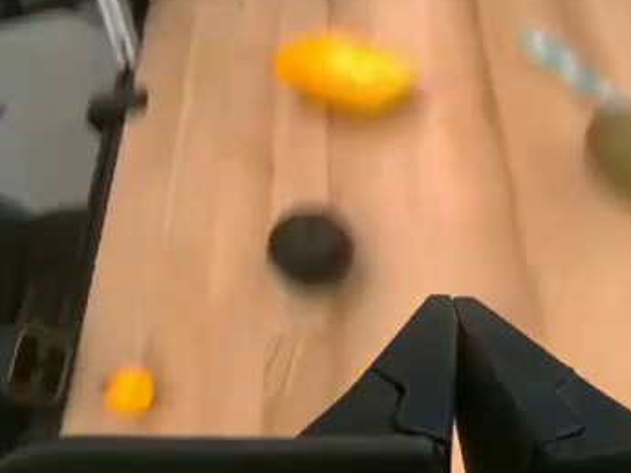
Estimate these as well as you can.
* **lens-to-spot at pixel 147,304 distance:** 18 inches
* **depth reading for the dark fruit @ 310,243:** 15 inches
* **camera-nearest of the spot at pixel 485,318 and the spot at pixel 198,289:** the spot at pixel 485,318
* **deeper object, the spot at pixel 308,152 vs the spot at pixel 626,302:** the spot at pixel 308,152
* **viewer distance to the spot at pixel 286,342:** 16 inches
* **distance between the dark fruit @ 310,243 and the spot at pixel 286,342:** 3 inches
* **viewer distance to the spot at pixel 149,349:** 18 inches
